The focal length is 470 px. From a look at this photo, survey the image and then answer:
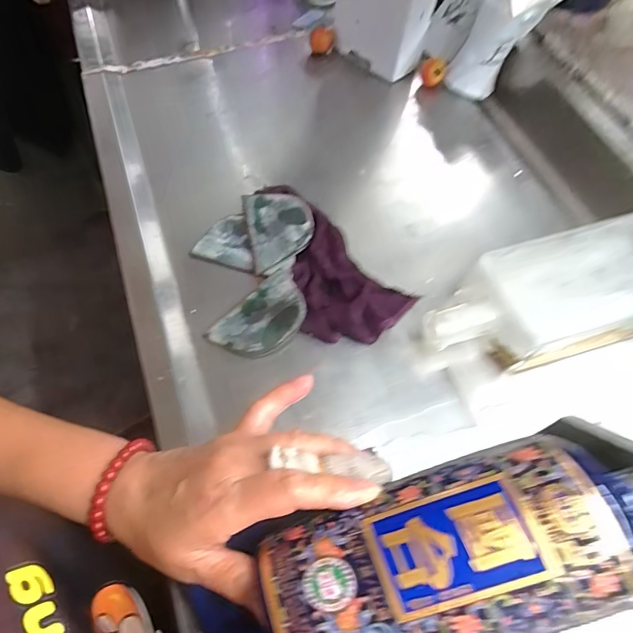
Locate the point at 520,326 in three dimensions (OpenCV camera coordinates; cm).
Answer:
(15.2, 1.2, 38.7)

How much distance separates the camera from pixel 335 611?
197 millimetres

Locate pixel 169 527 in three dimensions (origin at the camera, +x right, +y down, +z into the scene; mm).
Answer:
(-75, 108, 222)

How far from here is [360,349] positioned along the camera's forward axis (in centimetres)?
40.4

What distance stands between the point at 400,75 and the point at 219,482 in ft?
1.837

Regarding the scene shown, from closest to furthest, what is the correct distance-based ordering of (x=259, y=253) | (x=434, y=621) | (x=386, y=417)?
1. (x=434, y=621)
2. (x=386, y=417)
3. (x=259, y=253)

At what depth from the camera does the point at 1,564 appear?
188mm

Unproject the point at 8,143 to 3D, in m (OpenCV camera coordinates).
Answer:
(-0.782, -0.433, 1.150)

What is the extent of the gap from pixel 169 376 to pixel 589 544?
0.817m

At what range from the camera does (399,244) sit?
69.2cm

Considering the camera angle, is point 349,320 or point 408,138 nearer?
point 349,320

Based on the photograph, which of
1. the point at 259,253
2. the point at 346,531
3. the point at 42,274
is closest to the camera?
the point at 346,531

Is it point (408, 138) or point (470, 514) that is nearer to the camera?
point (470, 514)

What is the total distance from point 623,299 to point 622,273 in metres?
0.025

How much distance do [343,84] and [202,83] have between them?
0.178 meters

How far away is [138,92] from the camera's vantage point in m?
0.620

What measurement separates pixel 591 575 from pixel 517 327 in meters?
0.217

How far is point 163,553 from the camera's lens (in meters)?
0.224

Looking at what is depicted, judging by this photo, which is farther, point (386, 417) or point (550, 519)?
point (386, 417)

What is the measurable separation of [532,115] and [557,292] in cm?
27.1

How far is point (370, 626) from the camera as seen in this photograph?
0.195 metres

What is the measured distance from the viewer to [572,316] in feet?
1.293

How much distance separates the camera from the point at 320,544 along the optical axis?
21.6 centimetres
